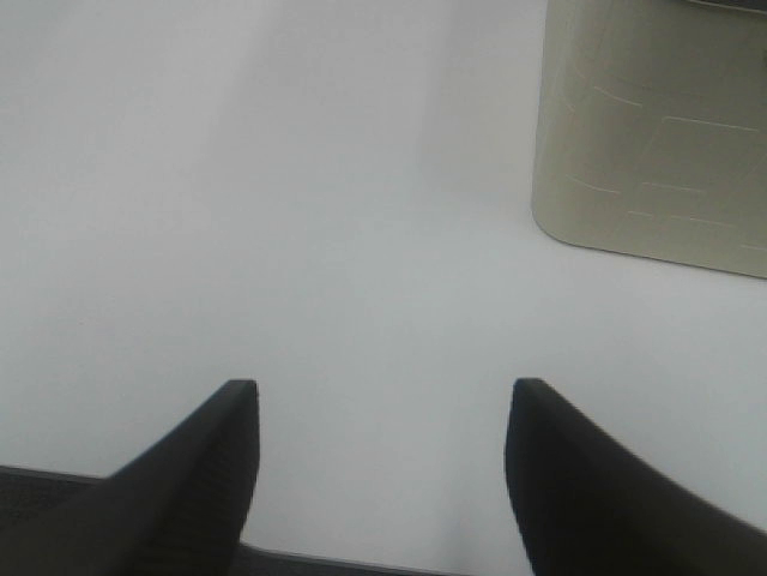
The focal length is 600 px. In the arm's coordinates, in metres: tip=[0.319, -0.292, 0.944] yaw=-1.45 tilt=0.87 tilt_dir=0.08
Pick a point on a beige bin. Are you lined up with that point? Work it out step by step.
Beige bin: pixel (654, 131)
Where the gripper would land if it went straight down: (353, 531)
Gap right in the picture ≈ 0.147 m
Gap up in the picture ≈ 0.179 m
Picture right, in the arm's axes = (cos(yaw), sin(yaw)) = (cos(-1.45), sin(-1.45)) = (0.121, -0.993)
Picture up, in the arm's axes = (-sin(yaw), cos(yaw)) = (0.993, 0.121)
Move = gap right × picture right + gap up × picture up = 0.147 × (0.121, -0.993) + 0.179 × (0.993, 0.121) = (0.196, -0.124) m
Target = tip + move = (0.319, -0.292) + (0.196, -0.124) = (0.515, -0.416) m
Length of the move = √(0.196² + (-0.124)²) = 0.232 m
Lined up (within 0.02 m)? 0.232 ≥ 0.02, so no
